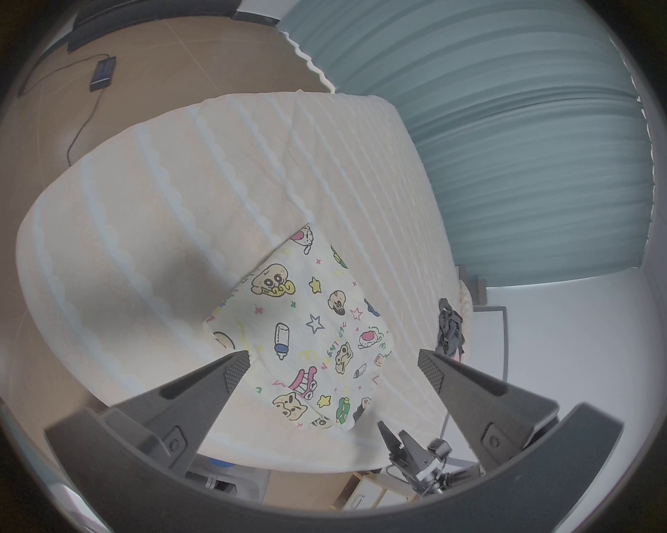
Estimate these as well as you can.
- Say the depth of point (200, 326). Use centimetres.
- about 15.3cm
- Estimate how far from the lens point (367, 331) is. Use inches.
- about 11.8in
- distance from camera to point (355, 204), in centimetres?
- about 37.4cm
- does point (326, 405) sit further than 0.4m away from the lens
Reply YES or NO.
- NO
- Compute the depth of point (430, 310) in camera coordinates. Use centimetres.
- about 70.2cm
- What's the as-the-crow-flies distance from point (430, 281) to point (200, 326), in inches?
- about 31.8in
